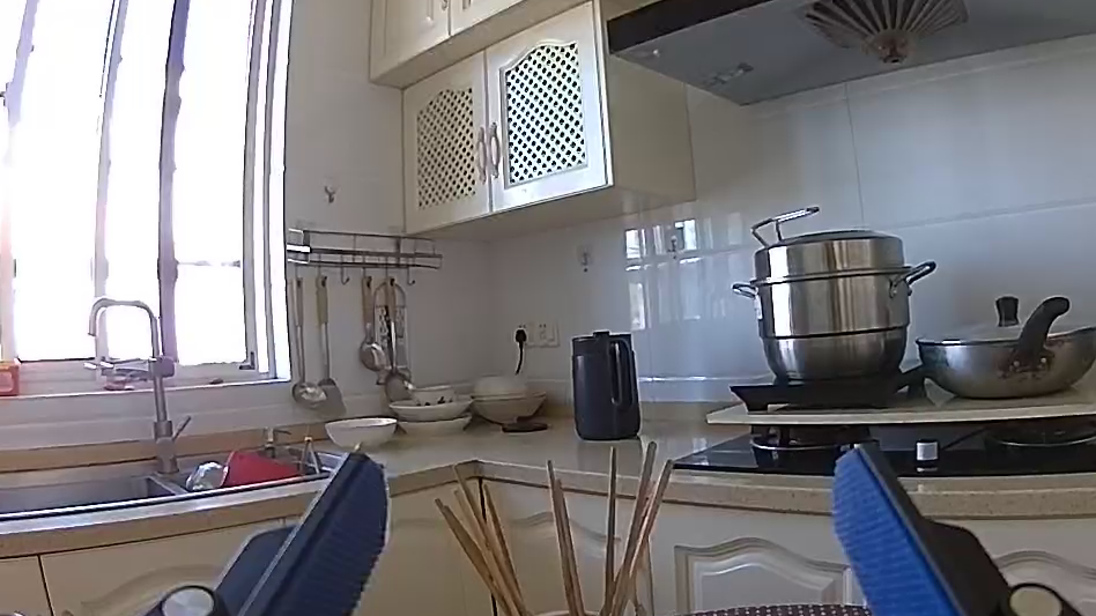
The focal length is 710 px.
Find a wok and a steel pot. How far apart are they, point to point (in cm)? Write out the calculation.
Wok: at (1006, 357), depth ≈ 89.4 cm
Steel pot: at (832, 311), depth ≈ 113.3 cm
Difference in the image plane ≈ 20.3 cm
Depth difference = 113.3 - 89.4 = 23.9 cm
Total distance = sqrt(difference in the image plane^2 + depth difference^2) = sqrt(20.3^2 + 23.9^2) = 31.4 cm
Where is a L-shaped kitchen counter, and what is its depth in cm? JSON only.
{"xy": [484, 455], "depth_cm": 138.8}
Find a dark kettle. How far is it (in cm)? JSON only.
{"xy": [604, 386], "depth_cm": 148.4}
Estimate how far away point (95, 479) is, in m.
1.136
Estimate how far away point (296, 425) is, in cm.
155.9
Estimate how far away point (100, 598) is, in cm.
74.0
